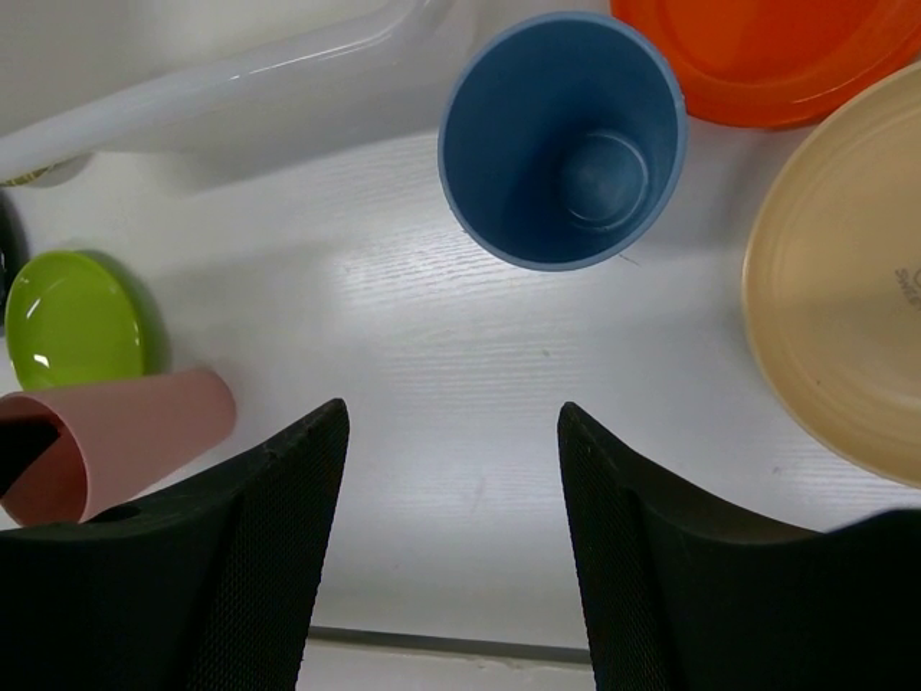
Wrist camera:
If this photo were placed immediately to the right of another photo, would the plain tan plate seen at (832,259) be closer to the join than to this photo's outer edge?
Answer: no
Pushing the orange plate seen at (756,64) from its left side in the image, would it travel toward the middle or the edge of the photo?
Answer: the edge
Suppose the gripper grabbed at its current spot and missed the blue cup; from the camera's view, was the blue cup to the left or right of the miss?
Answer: right
